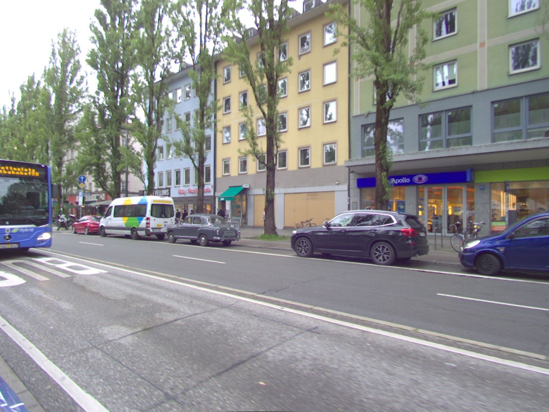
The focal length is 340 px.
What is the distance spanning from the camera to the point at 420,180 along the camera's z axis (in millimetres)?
20401

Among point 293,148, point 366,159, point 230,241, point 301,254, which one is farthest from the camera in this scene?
point 293,148

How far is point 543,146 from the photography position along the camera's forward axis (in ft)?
51.5

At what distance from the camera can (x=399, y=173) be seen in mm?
21329

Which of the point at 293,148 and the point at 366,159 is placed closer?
the point at 366,159

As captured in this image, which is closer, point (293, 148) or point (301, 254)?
point (301, 254)

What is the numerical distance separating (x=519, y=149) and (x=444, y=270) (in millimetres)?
10224

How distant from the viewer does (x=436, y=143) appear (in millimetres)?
20326

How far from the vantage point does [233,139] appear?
31.2 m

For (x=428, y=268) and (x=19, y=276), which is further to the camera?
(x=428, y=268)

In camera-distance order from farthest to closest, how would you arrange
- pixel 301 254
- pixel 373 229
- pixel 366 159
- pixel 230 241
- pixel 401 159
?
pixel 366 159 → pixel 401 159 → pixel 230 241 → pixel 301 254 → pixel 373 229

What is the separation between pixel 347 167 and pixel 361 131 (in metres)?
2.50

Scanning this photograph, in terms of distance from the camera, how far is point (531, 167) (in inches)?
678

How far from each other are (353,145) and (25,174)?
18646 millimetres

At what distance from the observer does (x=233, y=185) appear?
31126 mm

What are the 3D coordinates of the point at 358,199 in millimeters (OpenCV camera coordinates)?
(5570, -386, 23115)

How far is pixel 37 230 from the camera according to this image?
419 inches

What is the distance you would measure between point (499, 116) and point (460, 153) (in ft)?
10.5

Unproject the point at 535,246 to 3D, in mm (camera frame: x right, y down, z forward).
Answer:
(6161, 928, 8355)

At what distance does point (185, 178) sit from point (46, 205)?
2561 cm

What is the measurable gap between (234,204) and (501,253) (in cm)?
2486

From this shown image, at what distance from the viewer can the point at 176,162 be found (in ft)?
121

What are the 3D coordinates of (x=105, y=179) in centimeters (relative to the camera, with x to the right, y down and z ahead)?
(-1664, -257, 3310)
